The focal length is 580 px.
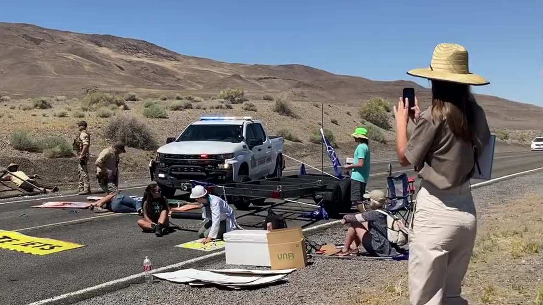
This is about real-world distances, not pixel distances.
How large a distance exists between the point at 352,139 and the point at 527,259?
116 feet

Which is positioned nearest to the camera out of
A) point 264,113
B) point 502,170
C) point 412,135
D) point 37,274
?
point 412,135

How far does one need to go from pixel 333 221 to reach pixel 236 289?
508 cm

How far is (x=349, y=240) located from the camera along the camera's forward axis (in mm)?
8148

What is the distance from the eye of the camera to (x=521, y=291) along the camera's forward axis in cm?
566

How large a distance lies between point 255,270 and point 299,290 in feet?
3.63

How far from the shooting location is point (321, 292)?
6297mm

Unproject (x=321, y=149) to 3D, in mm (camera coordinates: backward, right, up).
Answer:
(-34625, 2980, 190)

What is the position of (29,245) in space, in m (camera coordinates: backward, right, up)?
(-8.94, -3.73, -1.44)

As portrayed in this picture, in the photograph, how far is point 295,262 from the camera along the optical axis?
739 cm

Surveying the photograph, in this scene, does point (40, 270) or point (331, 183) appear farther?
point (331, 183)

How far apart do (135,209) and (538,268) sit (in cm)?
798

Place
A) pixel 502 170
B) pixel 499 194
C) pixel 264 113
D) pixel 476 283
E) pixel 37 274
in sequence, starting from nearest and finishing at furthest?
pixel 476 283 → pixel 37 274 → pixel 499 194 → pixel 502 170 → pixel 264 113

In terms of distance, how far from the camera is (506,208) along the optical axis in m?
12.9

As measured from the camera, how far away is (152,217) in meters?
10.1

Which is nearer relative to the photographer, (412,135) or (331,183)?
(412,135)

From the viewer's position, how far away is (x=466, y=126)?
3332 millimetres

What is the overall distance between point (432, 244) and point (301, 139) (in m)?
34.1

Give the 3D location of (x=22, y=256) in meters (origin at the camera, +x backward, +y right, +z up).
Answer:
(-8.16, -3.51, -1.47)

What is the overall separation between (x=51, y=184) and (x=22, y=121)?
14.2m

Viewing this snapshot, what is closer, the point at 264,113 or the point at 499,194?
the point at 499,194

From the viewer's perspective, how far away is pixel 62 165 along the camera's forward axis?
20.5 metres

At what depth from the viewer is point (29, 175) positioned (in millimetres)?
18750
